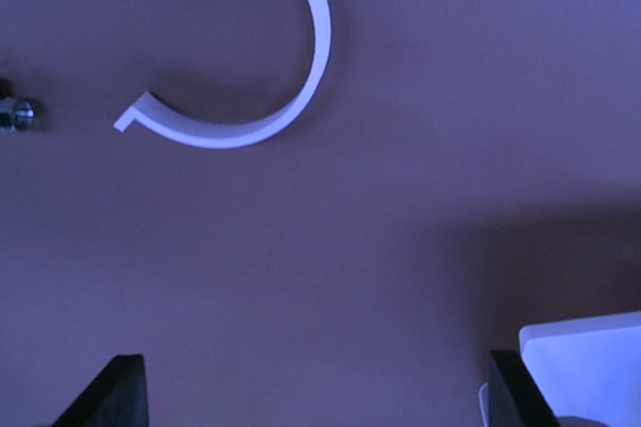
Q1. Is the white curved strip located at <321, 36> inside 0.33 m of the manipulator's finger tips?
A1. Yes

